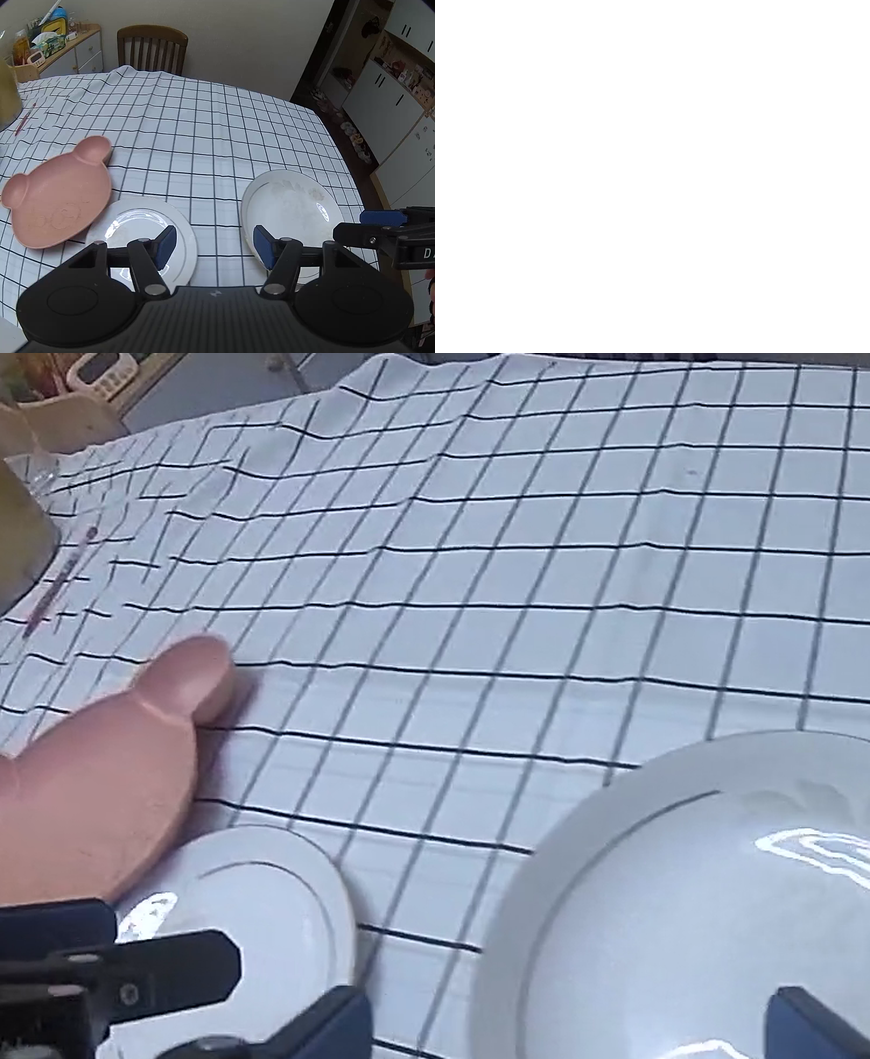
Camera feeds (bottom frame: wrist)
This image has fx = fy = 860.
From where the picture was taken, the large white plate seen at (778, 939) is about 29.2 centimeters away.
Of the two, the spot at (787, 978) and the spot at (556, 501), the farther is the spot at (556, 501).
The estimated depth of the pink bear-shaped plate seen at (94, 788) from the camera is 50.5 centimeters.
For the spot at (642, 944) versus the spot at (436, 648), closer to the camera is the spot at (642, 944).
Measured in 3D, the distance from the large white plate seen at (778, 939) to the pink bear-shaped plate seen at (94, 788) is 39.9 centimeters.
